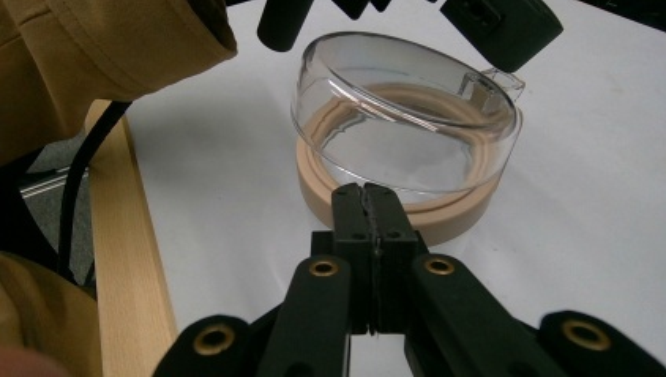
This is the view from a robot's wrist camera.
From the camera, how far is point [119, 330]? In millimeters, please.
192 mm.
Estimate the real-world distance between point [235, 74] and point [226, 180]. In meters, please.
0.140 m.
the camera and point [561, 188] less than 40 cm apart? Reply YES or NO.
YES.
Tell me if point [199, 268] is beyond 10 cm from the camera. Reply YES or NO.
YES.
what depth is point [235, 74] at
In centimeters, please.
33.9 cm.
